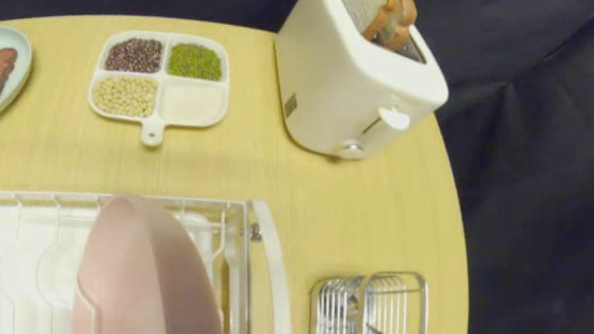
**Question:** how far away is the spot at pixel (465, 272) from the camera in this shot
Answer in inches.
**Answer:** 18.4 in.

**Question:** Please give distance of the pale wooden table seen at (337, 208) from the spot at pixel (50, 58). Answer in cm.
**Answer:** 43.4 cm.

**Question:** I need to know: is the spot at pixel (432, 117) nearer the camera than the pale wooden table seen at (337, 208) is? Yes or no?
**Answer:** No.

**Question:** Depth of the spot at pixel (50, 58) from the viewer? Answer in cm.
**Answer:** 35.8 cm.

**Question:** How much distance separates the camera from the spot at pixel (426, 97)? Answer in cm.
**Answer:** 33.7 cm.

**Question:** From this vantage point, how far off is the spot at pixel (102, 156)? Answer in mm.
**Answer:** 319 mm.

